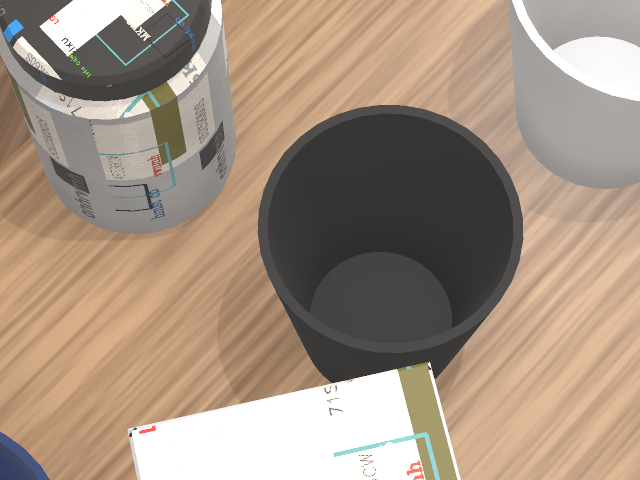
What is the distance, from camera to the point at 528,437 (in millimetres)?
602

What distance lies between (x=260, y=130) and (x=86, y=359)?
0.347 ft

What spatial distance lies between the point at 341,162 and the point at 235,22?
0.119 m

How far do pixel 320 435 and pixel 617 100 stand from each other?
7.76 inches

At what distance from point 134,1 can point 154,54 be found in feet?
0.061

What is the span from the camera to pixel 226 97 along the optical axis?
58.2 centimetres

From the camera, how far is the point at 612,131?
56.7 cm

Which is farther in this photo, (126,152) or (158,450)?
(126,152)

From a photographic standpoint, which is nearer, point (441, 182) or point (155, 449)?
point (155, 449)

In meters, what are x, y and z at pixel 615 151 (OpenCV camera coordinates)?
(0.099, -0.030, 0.587)

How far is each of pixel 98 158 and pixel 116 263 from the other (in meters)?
0.074

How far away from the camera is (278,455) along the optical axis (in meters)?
0.383

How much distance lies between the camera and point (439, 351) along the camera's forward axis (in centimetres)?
52.8

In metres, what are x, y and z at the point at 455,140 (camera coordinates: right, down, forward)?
(0.042, -0.031, 0.542)

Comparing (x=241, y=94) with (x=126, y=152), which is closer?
(x=126, y=152)

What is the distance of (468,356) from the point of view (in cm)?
61.2

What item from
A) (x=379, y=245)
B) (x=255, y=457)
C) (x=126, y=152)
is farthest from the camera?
(x=379, y=245)

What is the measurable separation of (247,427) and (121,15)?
6.99 inches

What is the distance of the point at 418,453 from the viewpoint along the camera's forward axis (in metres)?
0.383

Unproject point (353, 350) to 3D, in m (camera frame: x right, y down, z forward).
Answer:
(0.010, 0.033, 0.518)

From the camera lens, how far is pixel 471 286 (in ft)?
1.911

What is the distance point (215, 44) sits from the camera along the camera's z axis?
0.538 meters

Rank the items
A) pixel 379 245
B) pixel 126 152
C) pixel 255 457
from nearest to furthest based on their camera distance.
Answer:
pixel 255 457 < pixel 126 152 < pixel 379 245
